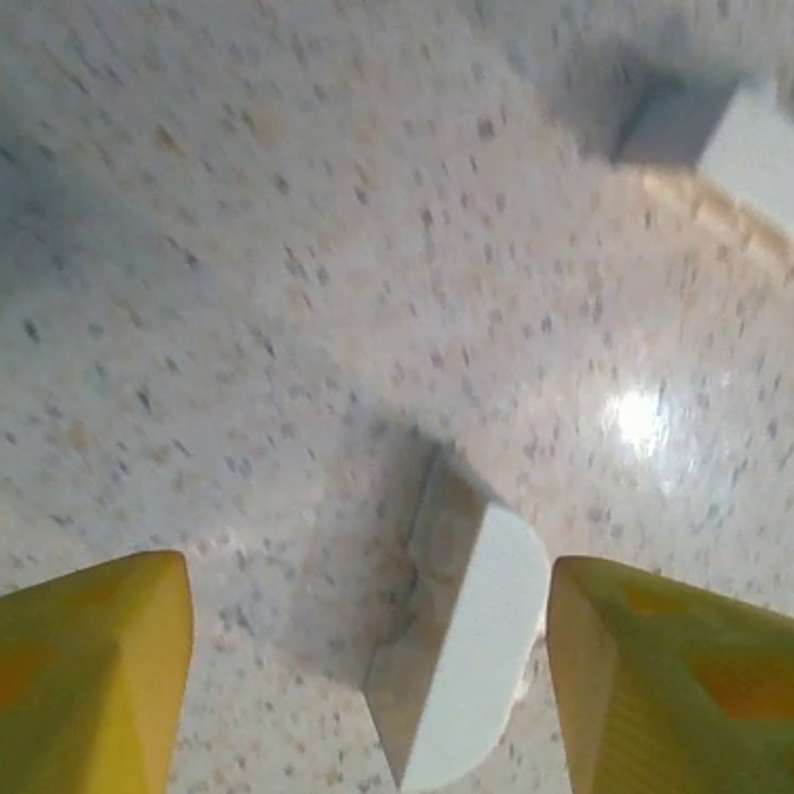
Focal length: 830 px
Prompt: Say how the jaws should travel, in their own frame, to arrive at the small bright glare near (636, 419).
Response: Right: 6.5 cm, then down: 4.4 cm, then forward: 9.8 cm.

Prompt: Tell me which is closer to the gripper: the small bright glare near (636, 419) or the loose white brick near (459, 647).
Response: The loose white brick.

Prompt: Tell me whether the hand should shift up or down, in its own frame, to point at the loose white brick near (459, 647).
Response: Down.

